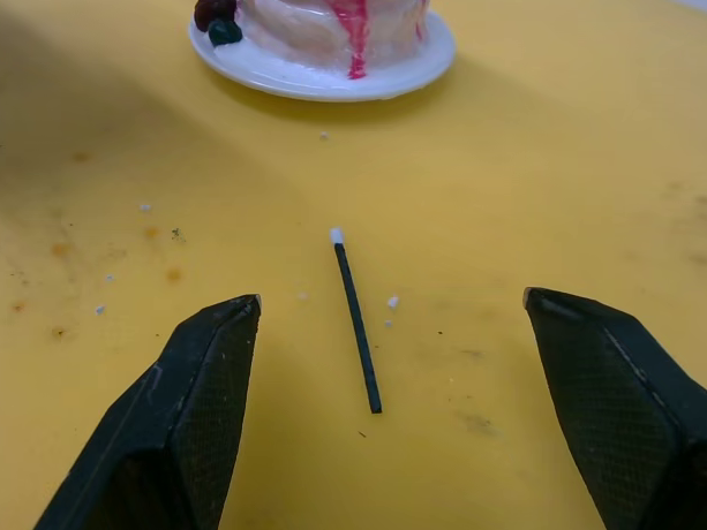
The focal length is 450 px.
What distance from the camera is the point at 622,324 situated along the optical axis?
0.250ft

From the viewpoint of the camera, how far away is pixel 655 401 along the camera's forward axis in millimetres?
63

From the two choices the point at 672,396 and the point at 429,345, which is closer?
the point at 672,396

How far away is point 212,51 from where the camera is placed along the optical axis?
194 millimetres

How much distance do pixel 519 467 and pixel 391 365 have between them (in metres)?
0.036

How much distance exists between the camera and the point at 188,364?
2.80 inches

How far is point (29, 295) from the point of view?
0.396 feet

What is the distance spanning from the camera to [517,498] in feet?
0.298

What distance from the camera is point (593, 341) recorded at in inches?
3.05

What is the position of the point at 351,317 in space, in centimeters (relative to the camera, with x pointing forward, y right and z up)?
(12.2, -0.1, -1.4)

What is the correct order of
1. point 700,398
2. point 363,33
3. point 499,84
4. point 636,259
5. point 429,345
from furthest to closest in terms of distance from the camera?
1. point 499,84
2. point 363,33
3. point 636,259
4. point 429,345
5. point 700,398

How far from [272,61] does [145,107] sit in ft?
0.179

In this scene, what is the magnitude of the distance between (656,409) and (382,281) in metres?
0.078

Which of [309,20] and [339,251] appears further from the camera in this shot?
[309,20]

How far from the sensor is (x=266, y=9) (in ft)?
0.585

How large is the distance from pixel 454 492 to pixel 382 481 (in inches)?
0.59

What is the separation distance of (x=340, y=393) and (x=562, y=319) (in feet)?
0.171

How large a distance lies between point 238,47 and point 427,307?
5.61 inches

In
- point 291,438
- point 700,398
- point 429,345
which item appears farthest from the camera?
point 429,345

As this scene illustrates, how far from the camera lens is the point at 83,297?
12.2 centimetres

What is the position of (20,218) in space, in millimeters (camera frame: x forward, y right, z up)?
(138, -103, 14)

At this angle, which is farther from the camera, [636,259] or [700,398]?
[636,259]

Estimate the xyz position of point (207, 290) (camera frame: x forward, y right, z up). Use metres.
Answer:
(0.125, -0.040, -0.007)
